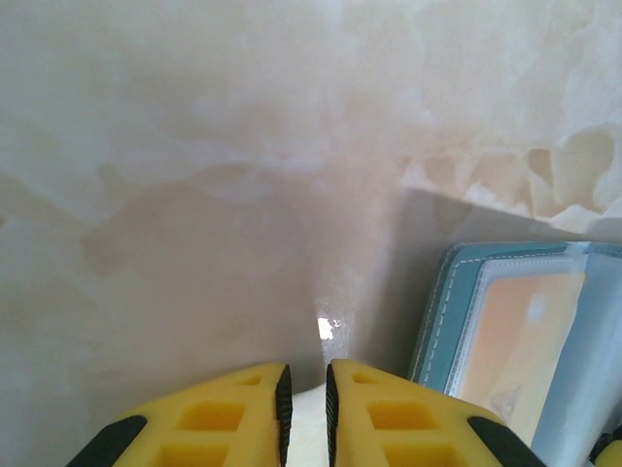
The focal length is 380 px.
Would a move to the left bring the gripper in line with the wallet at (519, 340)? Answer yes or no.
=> No
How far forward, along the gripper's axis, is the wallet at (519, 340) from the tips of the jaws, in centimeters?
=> Looks like 1.4 centimeters.
